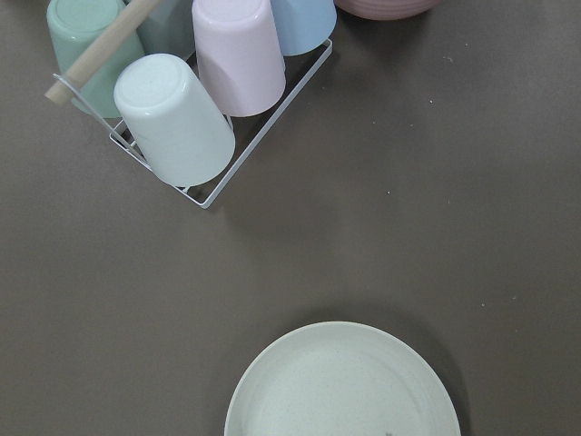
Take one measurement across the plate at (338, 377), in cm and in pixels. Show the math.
Physical span: about 17.1 cm
Edge pixels: (241, 378), (438, 378)
Apparent span = 438 - 241 = 197 px
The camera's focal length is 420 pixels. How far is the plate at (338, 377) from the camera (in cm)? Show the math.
Distance from the camera = focal length * physical span / apparent span = 420 * 17.1 / 197 = 36.5 cm
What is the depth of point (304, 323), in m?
0.404
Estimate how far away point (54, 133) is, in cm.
46.5
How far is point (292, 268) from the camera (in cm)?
41.7
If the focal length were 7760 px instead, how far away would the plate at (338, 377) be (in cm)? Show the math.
Distance from the camera = focal length * physical span / apparent span = 7760 * 17.1 / 197 = 673.6 cm
